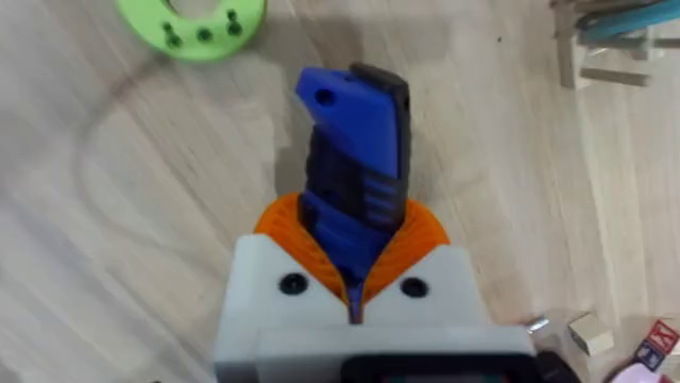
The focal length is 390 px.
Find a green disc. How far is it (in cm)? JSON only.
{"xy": [204, 38], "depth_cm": 25.1}
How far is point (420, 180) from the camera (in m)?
0.34
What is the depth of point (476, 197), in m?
0.35
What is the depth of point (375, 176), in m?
0.17
